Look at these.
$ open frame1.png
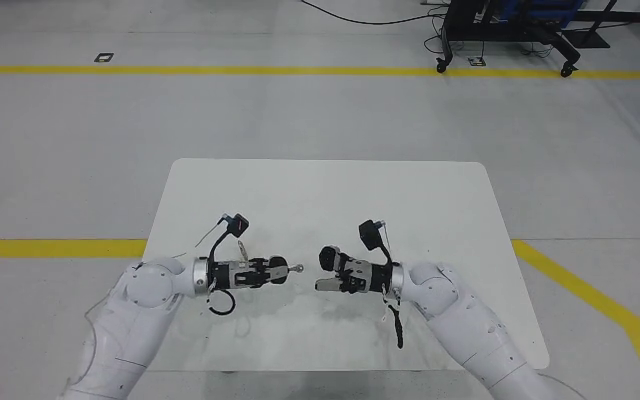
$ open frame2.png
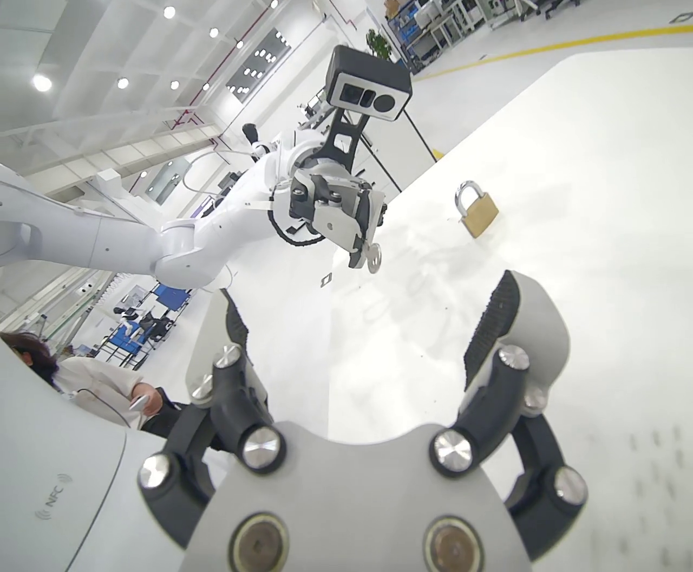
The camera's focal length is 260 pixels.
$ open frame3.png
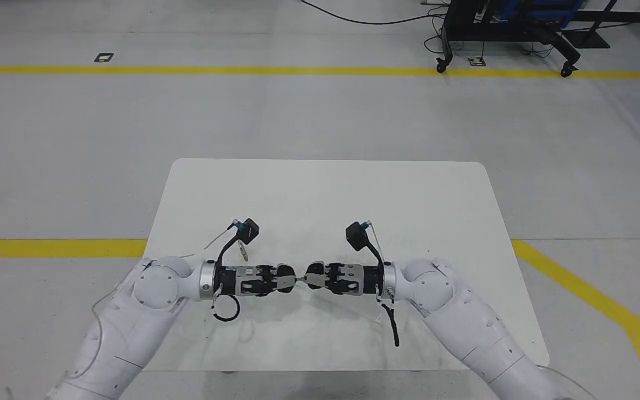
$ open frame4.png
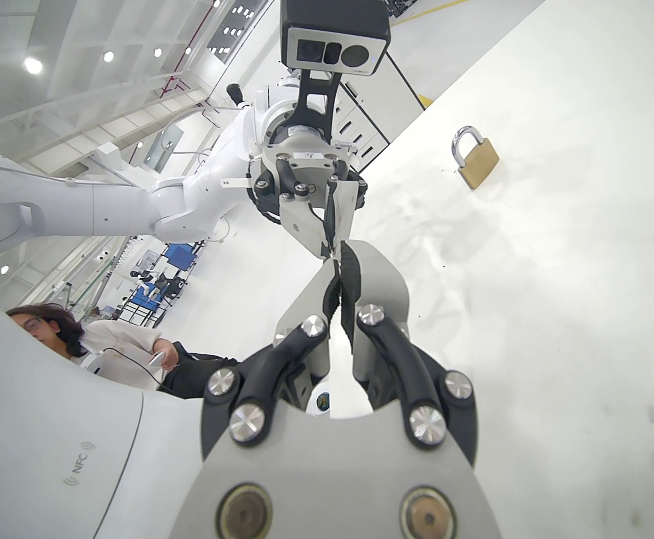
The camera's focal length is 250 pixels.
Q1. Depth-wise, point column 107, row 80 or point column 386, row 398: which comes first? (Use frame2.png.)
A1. point column 386, row 398

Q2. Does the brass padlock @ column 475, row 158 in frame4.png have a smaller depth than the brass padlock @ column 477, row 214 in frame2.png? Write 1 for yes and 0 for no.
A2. 1

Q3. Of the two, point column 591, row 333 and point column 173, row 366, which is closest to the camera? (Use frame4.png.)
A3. point column 591, row 333

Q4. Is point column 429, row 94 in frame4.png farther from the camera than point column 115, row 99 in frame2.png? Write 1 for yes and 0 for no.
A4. 0

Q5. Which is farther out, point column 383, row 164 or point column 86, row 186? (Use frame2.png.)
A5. point column 86, row 186

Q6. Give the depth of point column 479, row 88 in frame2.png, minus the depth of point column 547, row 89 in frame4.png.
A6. 7.7 ft

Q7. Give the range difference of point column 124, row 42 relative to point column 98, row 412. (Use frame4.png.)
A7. 10.6 ft

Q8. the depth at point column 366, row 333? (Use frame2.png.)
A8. 1.2 ft

